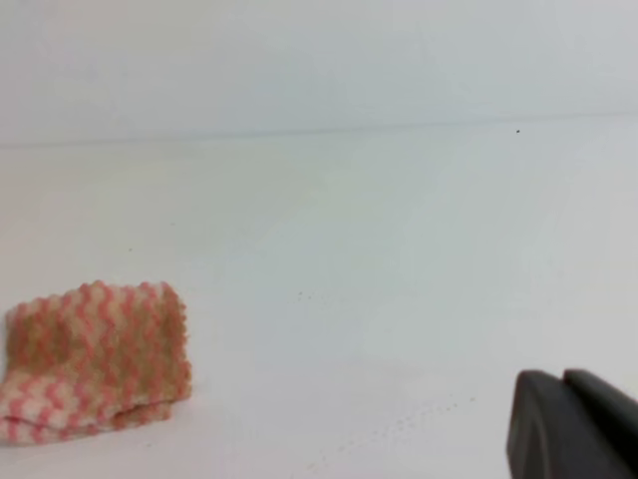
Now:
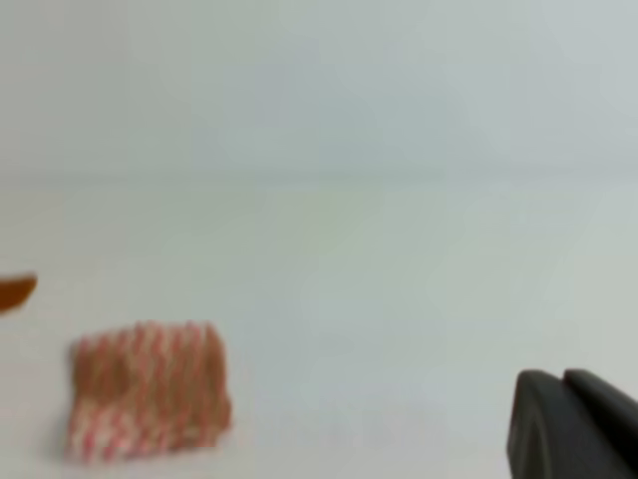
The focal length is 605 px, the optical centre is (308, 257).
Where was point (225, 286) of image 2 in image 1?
[189, 247]
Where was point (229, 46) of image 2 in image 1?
out of view
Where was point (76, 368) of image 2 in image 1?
[7, 336]
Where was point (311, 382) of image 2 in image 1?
[286, 342]
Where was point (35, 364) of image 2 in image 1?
out of view
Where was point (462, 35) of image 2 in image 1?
out of view
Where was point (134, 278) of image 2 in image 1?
[83, 242]
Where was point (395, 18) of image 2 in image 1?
out of view
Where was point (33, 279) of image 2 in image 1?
out of view
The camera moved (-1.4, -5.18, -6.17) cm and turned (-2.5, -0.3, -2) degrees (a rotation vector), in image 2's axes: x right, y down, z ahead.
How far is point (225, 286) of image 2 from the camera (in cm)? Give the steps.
Match in image 1: (189, 247)
Lens distortion: small
Without the rotation = (189, 247) rotated by (2.5, 0.3, 2) degrees = (193, 216)
Disparity in y = 216 − 286 = -70 px
Pixels from centre = 216 − 257 = -41 px
Depth = (focal length × move down − pixels from centre × move ahead) / disparity = (605 × (-5.18) − (-41) × (-6.17)) / (-70) = (-3133.9 − 252.97) / (-70) = -3386.87 / (-70) = 48.4 cm
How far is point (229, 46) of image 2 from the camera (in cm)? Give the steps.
Match in image 1: out of view, so can't triangulate
Depth by eye ≈ 53.8 cm
